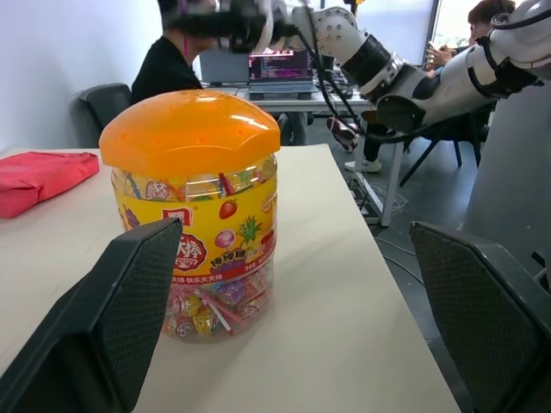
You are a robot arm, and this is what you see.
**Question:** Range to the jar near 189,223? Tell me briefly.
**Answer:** Roughly 22.8 cm.

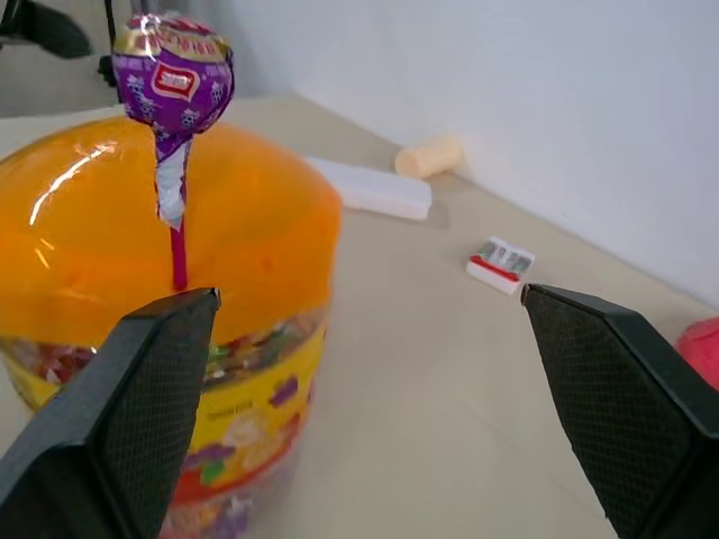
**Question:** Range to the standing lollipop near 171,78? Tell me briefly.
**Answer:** Roughly 9.4 cm.

